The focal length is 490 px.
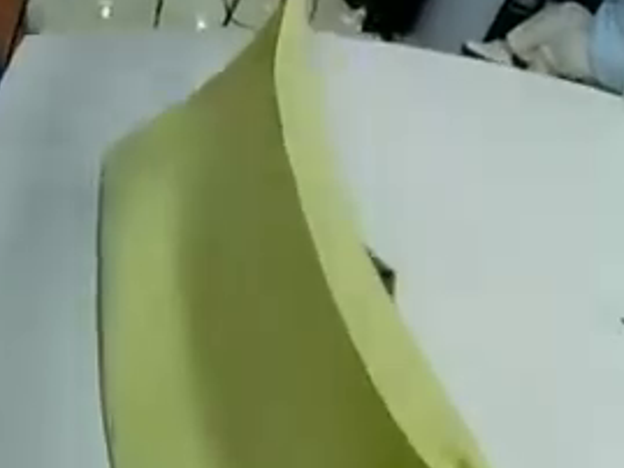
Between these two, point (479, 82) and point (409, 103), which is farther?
point (479, 82)

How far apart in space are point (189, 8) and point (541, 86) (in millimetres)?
2098

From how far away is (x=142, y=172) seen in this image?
0.340 m

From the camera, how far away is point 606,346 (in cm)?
36.6

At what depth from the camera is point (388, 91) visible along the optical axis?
563 mm

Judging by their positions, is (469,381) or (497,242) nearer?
(469,381)

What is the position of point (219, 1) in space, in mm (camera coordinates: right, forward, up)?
(-572, 2395, 1216)

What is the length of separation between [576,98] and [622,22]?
1.330 meters

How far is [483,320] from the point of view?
1.180 ft

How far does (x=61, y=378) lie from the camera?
0.267 metres

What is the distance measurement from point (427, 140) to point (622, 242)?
254mm

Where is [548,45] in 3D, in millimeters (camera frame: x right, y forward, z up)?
(974, 1870, 864)

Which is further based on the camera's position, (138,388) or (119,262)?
(119,262)

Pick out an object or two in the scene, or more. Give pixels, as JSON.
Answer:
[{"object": "garment", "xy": [226, 364]}]

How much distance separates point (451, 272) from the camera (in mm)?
388

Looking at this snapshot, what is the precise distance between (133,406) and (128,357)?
0.029m

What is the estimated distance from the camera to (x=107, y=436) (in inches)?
9.86

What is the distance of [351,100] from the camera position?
1.732ft
